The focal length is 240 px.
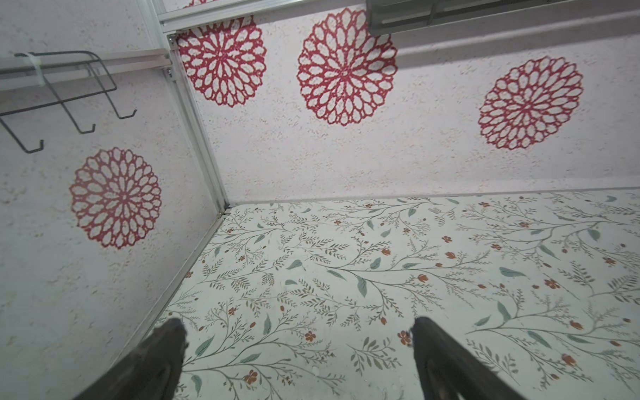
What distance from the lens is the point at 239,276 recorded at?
44.5 cm

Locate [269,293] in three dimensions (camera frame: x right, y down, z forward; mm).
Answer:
(-91, 151, 409)

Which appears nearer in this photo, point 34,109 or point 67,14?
point 34,109

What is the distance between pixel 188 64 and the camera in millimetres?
524

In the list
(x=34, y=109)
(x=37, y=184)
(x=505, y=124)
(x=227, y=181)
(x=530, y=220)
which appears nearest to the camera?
(x=34, y=109)

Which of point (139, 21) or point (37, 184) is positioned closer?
point (37, 184)

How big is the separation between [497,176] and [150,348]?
70.9cm

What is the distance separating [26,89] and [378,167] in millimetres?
618

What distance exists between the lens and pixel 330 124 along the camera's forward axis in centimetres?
56.6

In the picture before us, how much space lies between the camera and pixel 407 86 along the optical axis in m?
0.51

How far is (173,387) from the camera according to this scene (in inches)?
3.18

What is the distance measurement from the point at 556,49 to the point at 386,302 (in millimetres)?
526

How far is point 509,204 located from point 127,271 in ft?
2.53

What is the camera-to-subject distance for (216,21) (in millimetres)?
459

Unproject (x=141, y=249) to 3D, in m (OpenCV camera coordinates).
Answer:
(-0.355, 0.092, 0.444)

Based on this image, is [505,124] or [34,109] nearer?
[34,109]

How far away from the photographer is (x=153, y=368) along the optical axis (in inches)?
2.77

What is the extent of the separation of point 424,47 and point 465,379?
545mm

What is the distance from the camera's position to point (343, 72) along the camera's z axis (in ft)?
1.67

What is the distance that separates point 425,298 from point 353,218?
0.22 m

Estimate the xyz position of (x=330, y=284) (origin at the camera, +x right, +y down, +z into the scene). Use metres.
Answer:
(0.015, 0.135, 0.410)

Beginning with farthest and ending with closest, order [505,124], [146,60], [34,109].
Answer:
[505,124], [146,60], [34,109]

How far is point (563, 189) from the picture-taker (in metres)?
0.57
